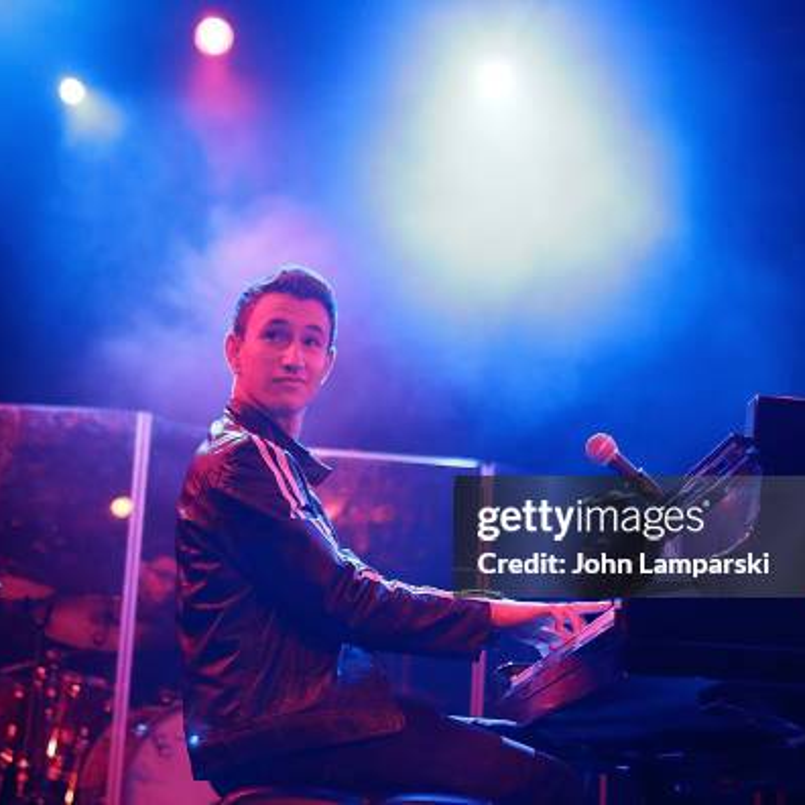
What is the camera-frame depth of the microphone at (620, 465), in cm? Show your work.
Opposite edges: (586, 439), (664, 493)
Real span parallel to the image plane ~ 21.2 cm
Span in the image = sqrt((664 - 586)**2 + (493 - 439)**2) = 95 px
Focal length ~ 1190 px
Distance = focal length * real span / span in the image = 1190 * 21.2 / 95 = 265.6 cm
